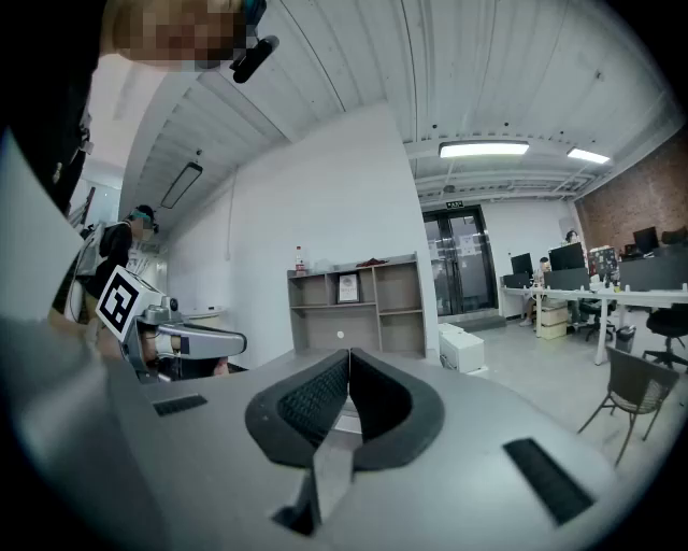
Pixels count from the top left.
Tell me the distance between the camera and the spot at [234, 200]. Reply in plain English.
Answer:
Its depth is about 171 centimeters.
What's the camera depth reading for the white box at pixel [466, 347]? Reply in plain English.
Answer:
Around 117 centimeters.
Please compare the spot at [438, 205] and the spot at [254, 212] and say which is nearer to the camera. Reply in plain English.
Answer:
The spot at [254, 212] is closer.
Relative to the camera, is the spot at [353, 171] nearer than the spot at [267, 283]?
Answer:
yep
Depth estimate for the spot at [332, 199], please. Reply in plain English.
Answer:
122 centimeters or so.
Given 210 centimeters, is the spot at [390, 213] nearer the camera than that?
Answer:
yep
